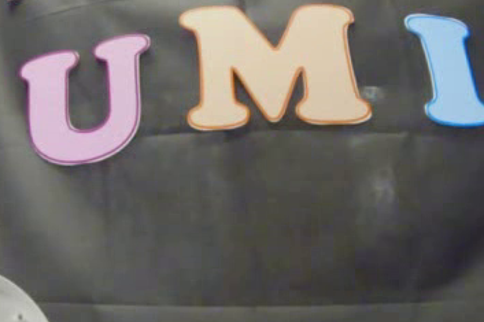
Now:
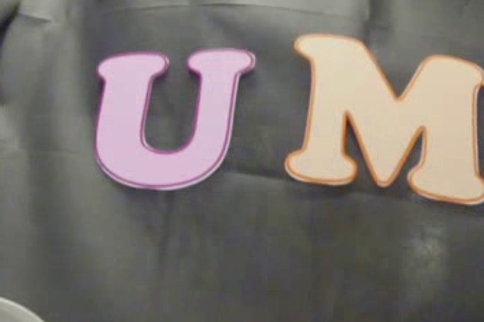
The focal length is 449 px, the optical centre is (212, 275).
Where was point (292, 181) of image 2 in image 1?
[198, 133]
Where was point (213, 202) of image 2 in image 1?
[136, 163]
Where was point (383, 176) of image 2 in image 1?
[273, 113]
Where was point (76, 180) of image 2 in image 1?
[19, 169]
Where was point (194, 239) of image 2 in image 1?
[128, 198]
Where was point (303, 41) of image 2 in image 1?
[186, 16]
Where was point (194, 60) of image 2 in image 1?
[99, 50]
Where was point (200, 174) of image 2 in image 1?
[122, 143]
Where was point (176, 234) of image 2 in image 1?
[113, 197]
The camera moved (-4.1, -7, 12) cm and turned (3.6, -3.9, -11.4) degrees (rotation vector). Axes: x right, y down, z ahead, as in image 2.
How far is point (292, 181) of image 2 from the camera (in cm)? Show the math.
Match in image 1: (198, 133)
Lens distortion: too large to triangulate
Depth: about 67.7 cm
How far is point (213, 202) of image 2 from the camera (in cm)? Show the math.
Match in image 1: (136, 163)
Lens distortion: too large to triangulate
Depth: about 71.2 cm
